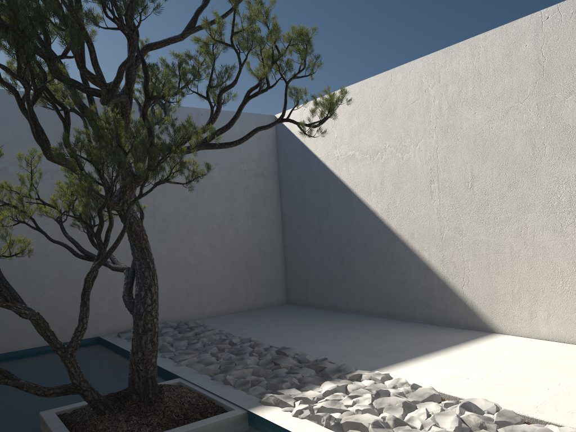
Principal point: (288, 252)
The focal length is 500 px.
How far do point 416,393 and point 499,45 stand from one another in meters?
3.19

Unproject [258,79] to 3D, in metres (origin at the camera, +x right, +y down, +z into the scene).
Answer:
(-0.15, -0.90, 2.60)

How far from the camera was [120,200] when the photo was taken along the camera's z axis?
3020 mm

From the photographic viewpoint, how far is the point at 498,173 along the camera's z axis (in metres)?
4.50

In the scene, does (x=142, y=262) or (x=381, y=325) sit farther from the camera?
(x=381, y=325)

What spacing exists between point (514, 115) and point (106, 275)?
181 inches

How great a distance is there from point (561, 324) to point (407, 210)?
1892 mm

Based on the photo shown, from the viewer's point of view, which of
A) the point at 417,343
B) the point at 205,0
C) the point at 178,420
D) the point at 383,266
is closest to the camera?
the point at 205,0

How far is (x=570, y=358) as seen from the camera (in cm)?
370

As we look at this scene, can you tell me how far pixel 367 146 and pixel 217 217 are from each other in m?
2.20

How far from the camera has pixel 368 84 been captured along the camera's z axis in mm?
5690

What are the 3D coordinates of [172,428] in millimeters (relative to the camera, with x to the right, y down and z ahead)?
(-665, 1022, 2877)

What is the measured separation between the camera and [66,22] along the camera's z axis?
2.06 m

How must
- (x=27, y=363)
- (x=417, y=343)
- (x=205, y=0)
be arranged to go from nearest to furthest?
(x=205, y=0) < (x=417, y=343) < (x=27, y=363)

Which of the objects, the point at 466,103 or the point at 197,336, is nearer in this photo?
the point at 466,103

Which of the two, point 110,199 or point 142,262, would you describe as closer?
point 110,199

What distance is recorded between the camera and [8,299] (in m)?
2.39

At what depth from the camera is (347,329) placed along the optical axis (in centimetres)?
525

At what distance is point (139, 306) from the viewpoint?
3.02 m

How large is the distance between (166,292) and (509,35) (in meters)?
4.62

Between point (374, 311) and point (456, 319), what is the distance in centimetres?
113

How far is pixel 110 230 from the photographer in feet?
8.45

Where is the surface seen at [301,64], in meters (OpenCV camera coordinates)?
(0.07, -1.02, 2.71)
